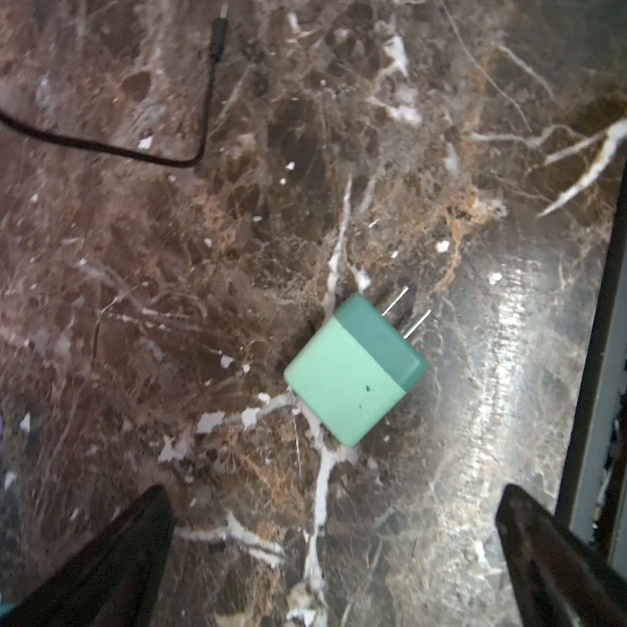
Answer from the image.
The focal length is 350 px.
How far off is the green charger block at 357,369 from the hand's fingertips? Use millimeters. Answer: 49 mm
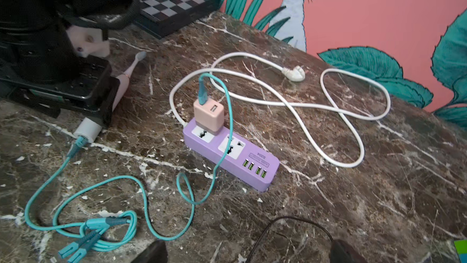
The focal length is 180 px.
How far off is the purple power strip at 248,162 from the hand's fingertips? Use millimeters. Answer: 182 mm
